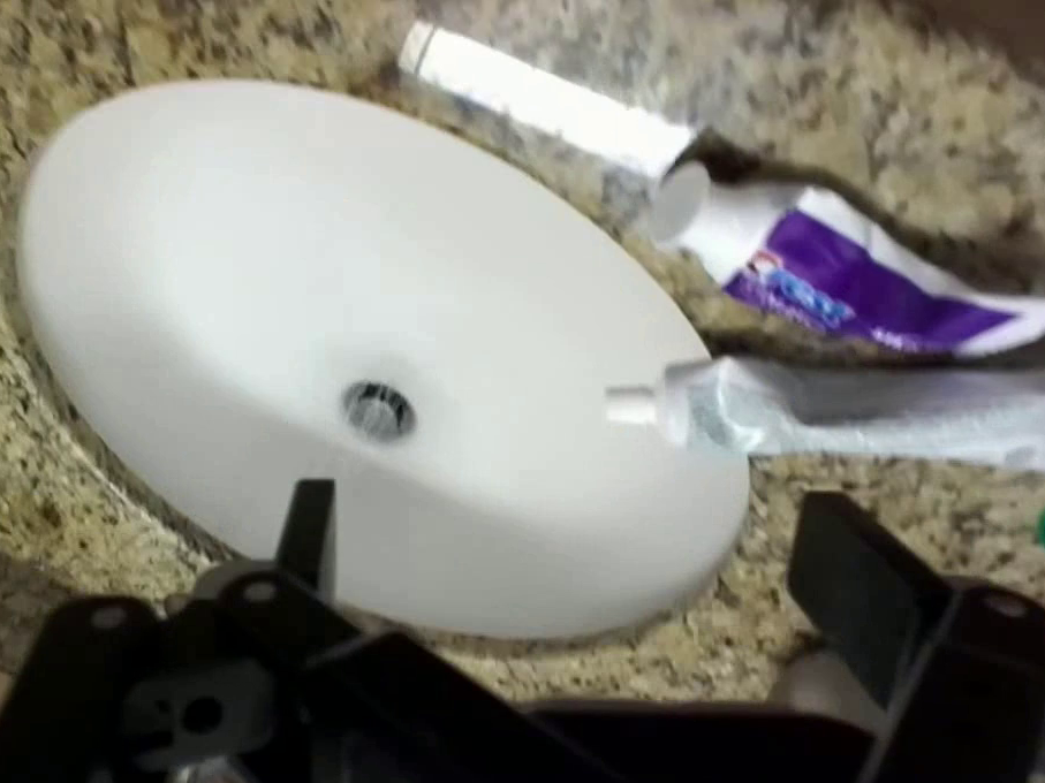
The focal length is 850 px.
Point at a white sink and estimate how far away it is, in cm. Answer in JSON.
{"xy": [232, 229], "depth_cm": 41.1}
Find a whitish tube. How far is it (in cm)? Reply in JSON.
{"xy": [888, 415], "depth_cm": 32.0}
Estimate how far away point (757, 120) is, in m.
0.297
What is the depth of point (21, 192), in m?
0.434
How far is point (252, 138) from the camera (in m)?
0.370
